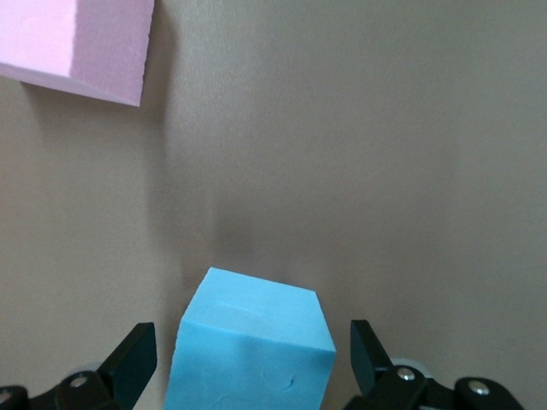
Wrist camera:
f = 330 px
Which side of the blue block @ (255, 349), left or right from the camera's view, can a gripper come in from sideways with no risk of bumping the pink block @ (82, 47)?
right
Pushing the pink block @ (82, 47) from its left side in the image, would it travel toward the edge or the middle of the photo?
the middle
